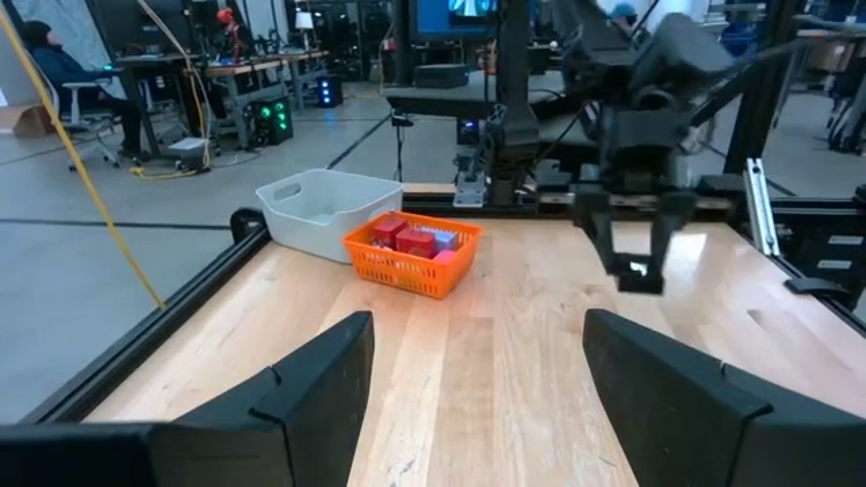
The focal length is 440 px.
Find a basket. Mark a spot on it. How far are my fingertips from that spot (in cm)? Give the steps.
Where the fingertips would meet: at (477, 324), depth ~ 11.0 cm
Basket: at (403, 271), depth ~ 52.4 cm
Ahead = object depth - fingertip depth = 52.4 - 11.0 = 41.4 cm
Right of the fingertips ~ -4.9 cm
Down from the fingertips ~ 0.9 cm
Total distance = sqrt(ahead**2 + right**2 + down**2) = sqrt(41.4**2 + (-4.9)**2 + 0.9**2) = 41.7 cm
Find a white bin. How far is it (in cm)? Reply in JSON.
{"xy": [322, 202], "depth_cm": 76.0}
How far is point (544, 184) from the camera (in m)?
0.431
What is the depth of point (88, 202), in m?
3.345
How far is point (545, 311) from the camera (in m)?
0.493
